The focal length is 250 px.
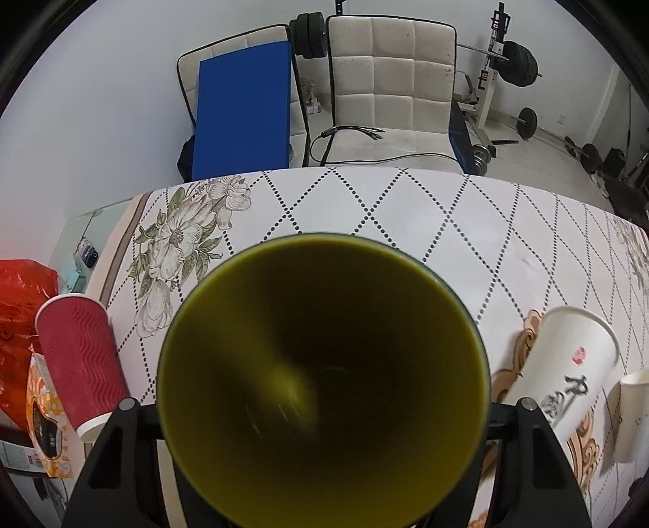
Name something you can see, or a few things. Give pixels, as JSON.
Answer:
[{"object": "red ribbed cup", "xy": [81, 361]}]

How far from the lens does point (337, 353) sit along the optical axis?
0.423 ft

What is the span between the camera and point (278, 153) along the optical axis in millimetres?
600

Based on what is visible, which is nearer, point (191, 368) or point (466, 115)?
point (191, 368)

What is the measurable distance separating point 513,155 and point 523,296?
183.9cm

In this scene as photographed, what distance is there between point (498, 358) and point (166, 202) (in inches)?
14.00

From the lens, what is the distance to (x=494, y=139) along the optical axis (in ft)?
4.37

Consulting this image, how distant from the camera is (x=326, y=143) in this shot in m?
0.73

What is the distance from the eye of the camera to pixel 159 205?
24.1cm

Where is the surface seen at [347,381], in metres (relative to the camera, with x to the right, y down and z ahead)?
(0.012, 0.059, 0.131)

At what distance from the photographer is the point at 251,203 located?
0.22 meters

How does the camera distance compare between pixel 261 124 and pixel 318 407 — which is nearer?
pixel 318 407

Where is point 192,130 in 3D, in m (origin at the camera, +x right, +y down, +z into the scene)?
(-0.493, -0.532, 0.704)

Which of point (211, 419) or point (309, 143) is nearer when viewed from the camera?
point (211, 419)

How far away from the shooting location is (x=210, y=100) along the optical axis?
54.2cm

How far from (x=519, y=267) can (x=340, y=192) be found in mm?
172

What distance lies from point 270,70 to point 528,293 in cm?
74.4

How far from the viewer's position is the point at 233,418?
7.7 cm
